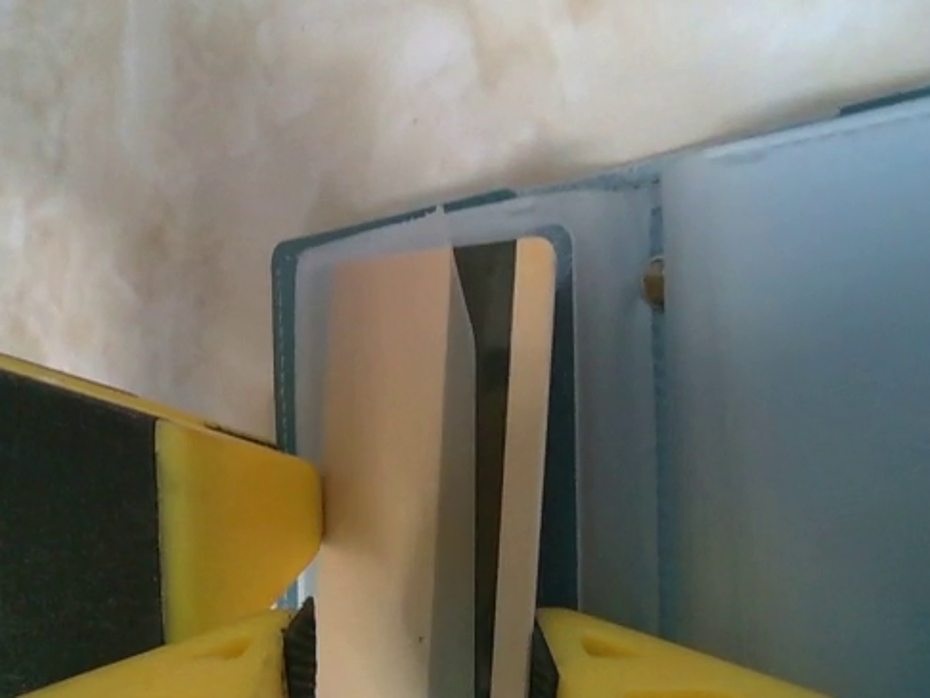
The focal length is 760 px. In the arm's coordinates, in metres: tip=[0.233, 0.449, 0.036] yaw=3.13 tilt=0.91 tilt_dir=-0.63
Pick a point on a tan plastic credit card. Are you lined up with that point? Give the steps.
Tan plastic credit card: pixel (383, 469)
Going straight down, the gripper lands at: (451, 634)
Gap right in the image ≈ -0.016 m
Gap up in the image ≈ 0.020 m
Image right, in the arm's axes = (cos(yaw), sin(yaw)) = (cos(3.13), sin(3.13)) = (-1.000, 0.012)
Image up, in the arm's axes = (-sin(yaw), cos(yaw)) = (-0.012, -1.000)
Move = gap right · image right + gap up · image up = -0.016 · (-1.000, 0.012) + 0.020 · (-0.012, -1.000) = (0.016, -0.020) m
Goal = tip + move = (0.233, 0.449) + (0.016, -0.020) = (0.249, 0.429) m
Length of the move = √(0.016² + (-0.020)²) = 0.026 m
Lined up (within 0.02 m)? 0.026 ≥ 0.02, so no
